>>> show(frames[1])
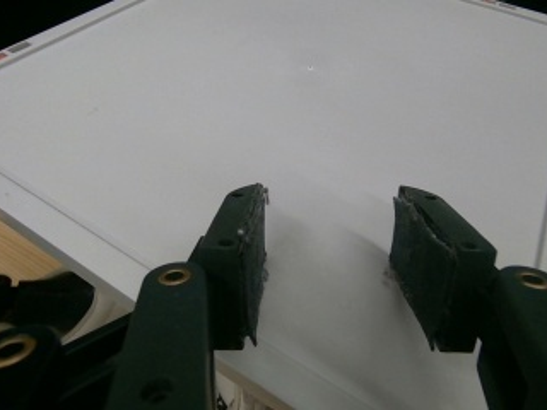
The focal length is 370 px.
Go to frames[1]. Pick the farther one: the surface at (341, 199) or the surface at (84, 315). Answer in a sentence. Depth comparison of the surface at (341, 199) and the surface at (84, 315): the farther is the surface at (84, 315).
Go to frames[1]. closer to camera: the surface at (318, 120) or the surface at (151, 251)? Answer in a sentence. Of the surface at (318, 120) and the surface at (151, 251), nearest the camera position is the surface at (151, 251).
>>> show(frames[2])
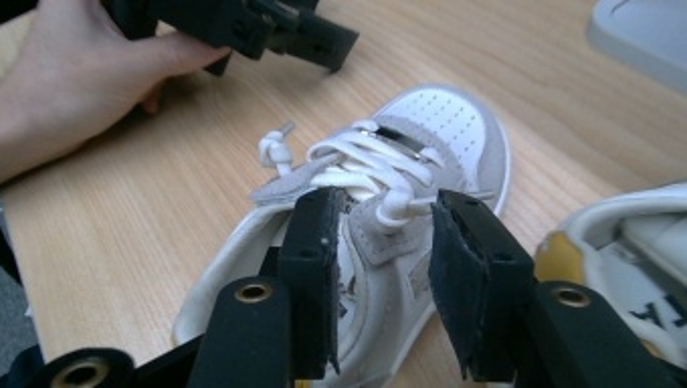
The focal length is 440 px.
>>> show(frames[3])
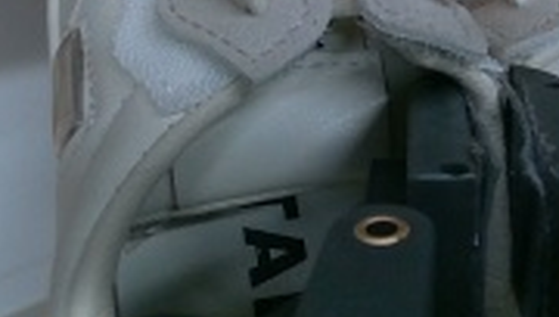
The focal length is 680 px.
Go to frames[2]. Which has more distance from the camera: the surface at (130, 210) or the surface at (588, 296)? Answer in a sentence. Between the surface at (588, 296) and the surface at (130, 210), the one lying at greater depth is the surface at (130, 210).
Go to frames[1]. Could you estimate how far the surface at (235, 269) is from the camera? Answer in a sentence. The surface at (235, 269) appears at a camera distance of 7.3 cm.
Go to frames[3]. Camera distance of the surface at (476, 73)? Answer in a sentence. The image puts the surface at (476, 73) at a depth of 9.5 cm.
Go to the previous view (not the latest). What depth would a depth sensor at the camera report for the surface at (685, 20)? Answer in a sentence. The depth of the surface at (685, 20) is 23.0 cm.
